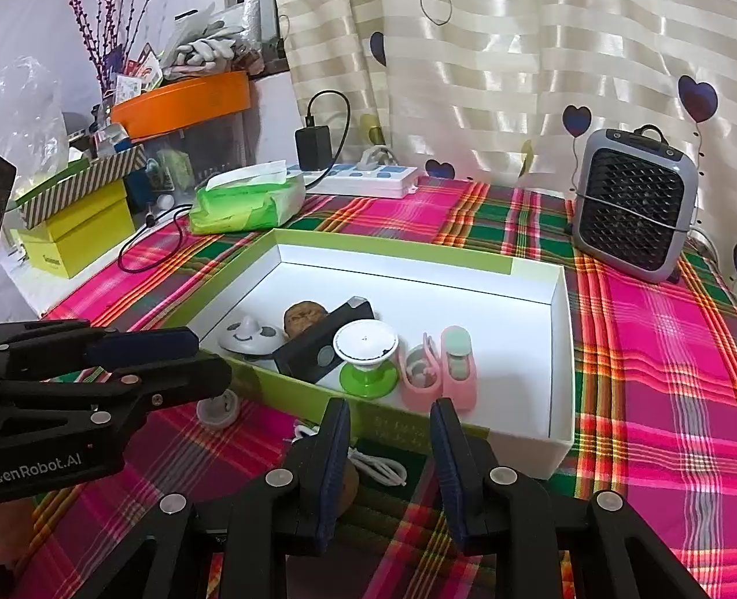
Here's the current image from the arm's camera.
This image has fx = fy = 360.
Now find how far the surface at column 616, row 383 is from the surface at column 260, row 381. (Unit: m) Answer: 0.21 m.
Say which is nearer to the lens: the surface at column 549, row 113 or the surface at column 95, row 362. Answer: The surface at column 95, row 362.
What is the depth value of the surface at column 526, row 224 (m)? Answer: 0.37 m.
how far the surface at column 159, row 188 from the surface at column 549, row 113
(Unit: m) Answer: 0.65 m.
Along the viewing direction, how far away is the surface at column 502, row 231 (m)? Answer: 0.36 m.
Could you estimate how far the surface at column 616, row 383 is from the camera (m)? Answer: 0.18 m.
